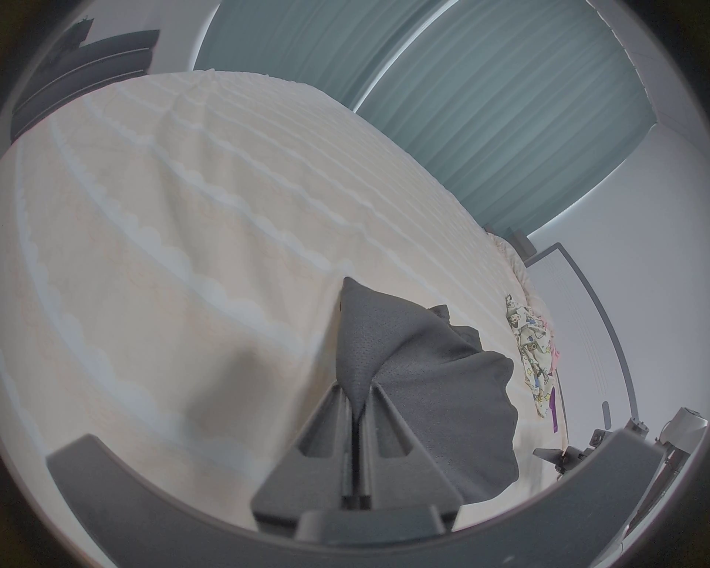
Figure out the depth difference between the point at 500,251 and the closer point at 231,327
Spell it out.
One thousand eight millimetres

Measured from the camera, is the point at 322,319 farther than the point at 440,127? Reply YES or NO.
NO

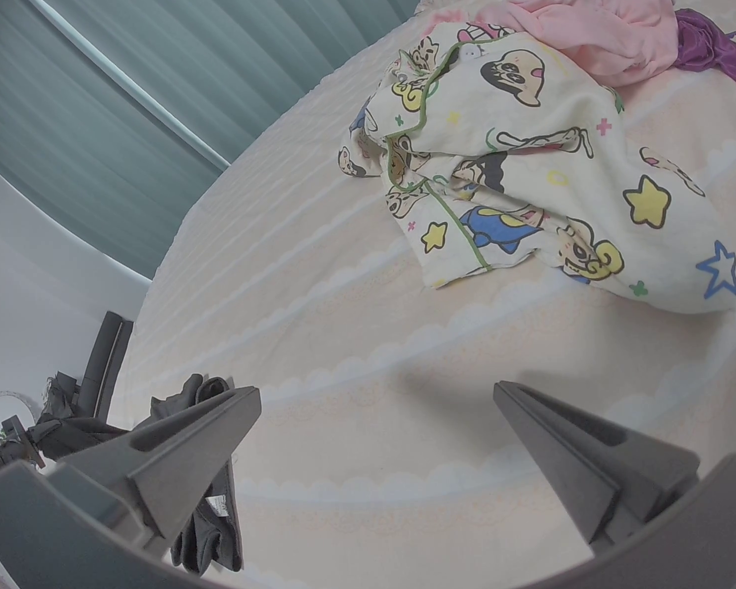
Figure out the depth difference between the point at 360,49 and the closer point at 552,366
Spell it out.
Eight hundred twenty-six millimetres

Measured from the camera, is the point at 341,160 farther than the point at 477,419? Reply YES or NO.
YES

